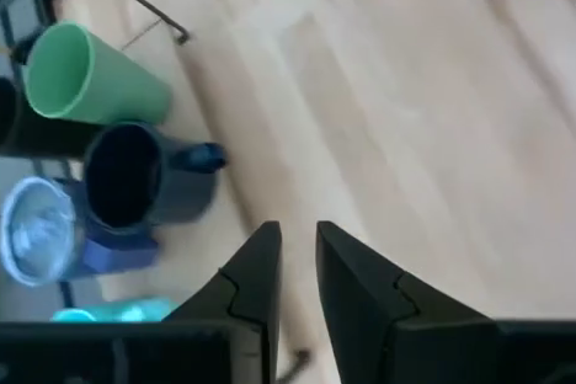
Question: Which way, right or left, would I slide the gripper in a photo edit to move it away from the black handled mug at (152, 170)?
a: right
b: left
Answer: a: right

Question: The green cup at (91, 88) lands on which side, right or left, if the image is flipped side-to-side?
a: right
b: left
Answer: a: right

